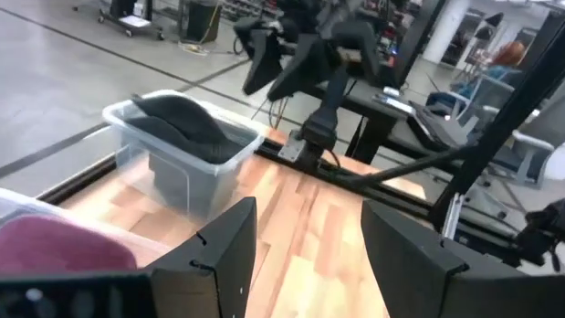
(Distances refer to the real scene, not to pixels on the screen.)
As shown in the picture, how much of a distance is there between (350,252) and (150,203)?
49.3cm

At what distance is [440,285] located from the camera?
64 mm

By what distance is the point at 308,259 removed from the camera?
2.237 ft

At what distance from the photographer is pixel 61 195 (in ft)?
1.85

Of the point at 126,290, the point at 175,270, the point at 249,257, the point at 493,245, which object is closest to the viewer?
the point at 126,290

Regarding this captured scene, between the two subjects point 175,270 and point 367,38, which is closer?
point 175,270

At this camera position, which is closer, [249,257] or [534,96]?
[249,257]

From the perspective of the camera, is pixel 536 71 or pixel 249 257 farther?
pixel 536 71

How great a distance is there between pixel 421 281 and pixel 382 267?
19mm

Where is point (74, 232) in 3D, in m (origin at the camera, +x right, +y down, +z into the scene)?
(-0.210, 0.074, 0.297)

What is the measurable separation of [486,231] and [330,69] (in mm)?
1030

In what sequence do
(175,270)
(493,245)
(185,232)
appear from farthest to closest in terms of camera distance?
(493,245) > (185,232) > (175,270)

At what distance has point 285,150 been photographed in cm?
104.1

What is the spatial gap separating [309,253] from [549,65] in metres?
0.74

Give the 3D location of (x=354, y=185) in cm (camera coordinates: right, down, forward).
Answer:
(25.3, 9.1, 103.3)

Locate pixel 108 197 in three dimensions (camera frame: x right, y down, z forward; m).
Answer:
(-0.369, 0.082, 0.625)

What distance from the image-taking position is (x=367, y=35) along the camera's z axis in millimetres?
311

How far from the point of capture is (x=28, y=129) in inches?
75.64

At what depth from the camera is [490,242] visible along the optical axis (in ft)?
3.21

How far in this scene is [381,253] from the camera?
0.295 feet

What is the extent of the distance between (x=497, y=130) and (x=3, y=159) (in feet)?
7.57

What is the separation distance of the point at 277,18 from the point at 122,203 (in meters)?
0.51

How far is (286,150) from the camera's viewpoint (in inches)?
40.95
